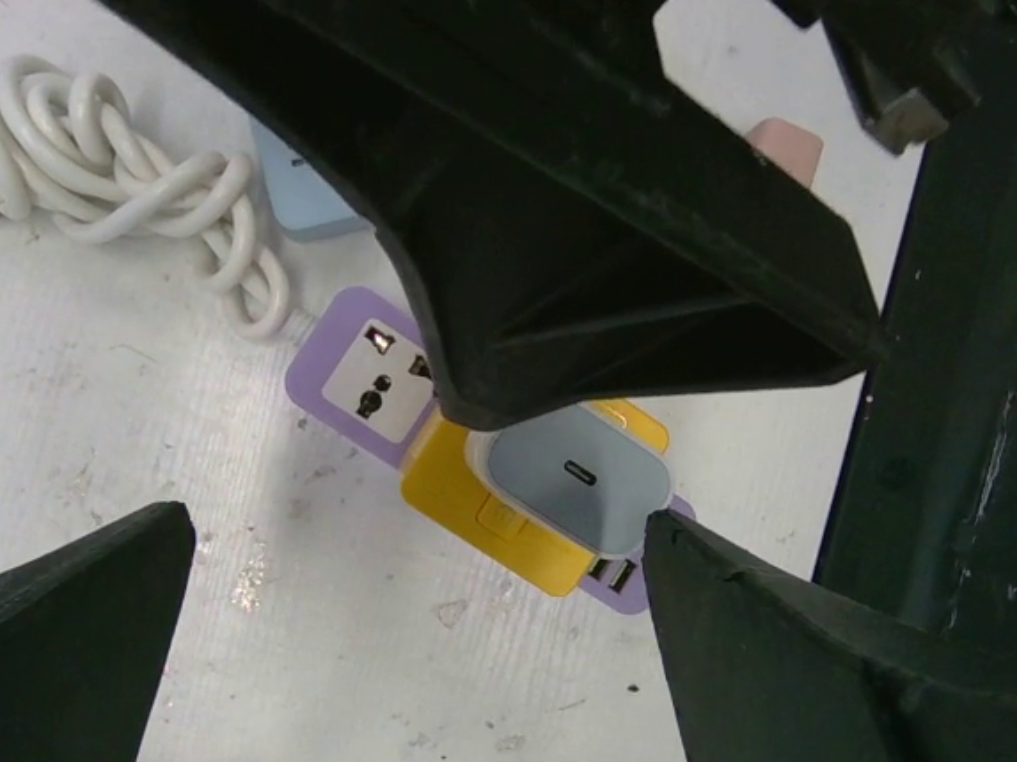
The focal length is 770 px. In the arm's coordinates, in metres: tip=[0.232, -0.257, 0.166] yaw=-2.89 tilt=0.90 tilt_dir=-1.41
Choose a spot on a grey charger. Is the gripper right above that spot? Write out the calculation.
Grey charger: pixel (581, 473)
Where the gripper would land: (398, 498)
Offset right in the picture ≈ 0.039 m
Offset up in the picture ≈ 0.010 m
Picture right, in the arm's axes = (cos(yaw), sin(yaw)) = (cos(-2.89), sin(-2.89)) = (-0.969, -0.249)
Picture up, in the arm's axes = (-sin(yaw), cos(yaw)) = (0.249, -0.969)
Move = offset right × picture right + offset up × picture up = 0.039 × (-0.969, -0.249) + 0.010 × (0.249, -0.969) = (-0.035, -0.019) m
Target = tip + move = (0.232, -0.257) + (-0.035, -0.019) = (0.197, -0.276) m
Length of the move = √((-0.035)² + (-0.019)²) = 0.040 m
Lined up (within 0.02 m)? 0.040 ≥ 0.02, so no
